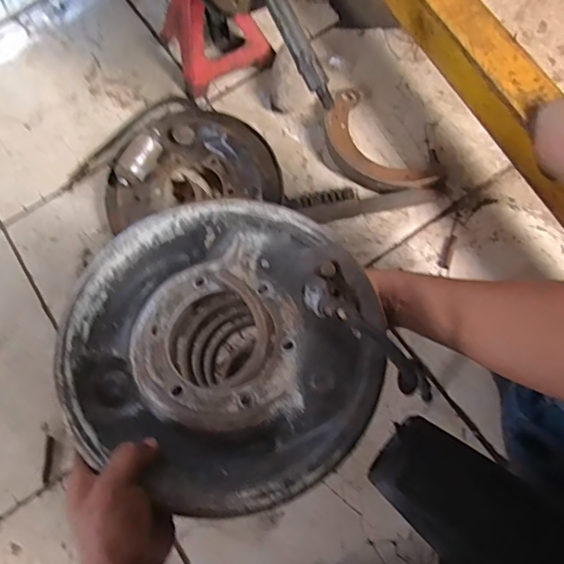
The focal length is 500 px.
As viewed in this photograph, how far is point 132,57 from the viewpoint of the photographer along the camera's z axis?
90.1 cm

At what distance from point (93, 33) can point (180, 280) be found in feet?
2.343

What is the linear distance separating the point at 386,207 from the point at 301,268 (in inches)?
14.47

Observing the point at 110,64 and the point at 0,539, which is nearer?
the point at 0,539

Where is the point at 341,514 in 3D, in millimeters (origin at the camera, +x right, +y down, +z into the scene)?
(78, 304, 648)

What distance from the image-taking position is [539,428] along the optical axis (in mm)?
541

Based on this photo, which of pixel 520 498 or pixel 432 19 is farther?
pixel 432 19

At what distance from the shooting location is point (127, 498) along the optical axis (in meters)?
0.346

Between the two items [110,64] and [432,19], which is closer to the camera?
[432,19]

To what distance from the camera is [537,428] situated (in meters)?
0.542

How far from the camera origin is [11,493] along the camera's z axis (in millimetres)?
680

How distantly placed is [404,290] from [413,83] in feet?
1.750

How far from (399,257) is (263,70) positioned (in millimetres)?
422

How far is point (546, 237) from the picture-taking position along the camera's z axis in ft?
2.472

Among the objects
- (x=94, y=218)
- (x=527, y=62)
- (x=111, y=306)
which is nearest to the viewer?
(x=111, y=306)

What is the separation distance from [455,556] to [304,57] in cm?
55.8

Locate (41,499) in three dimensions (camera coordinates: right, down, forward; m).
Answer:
(-0.328, 0.296, 0.675)

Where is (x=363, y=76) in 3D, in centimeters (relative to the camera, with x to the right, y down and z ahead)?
(14.2, -35.6, 86.0)

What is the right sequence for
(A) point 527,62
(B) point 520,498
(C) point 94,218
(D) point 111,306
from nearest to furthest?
1. (D) point 111,306
2. (B) point 520,498
3. (A) point 527,62
4. (C) point 94,218

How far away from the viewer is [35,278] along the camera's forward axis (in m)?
0.785

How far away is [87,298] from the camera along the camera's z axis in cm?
43.4

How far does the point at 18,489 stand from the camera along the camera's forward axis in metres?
0.681

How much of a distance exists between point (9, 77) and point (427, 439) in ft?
3.053
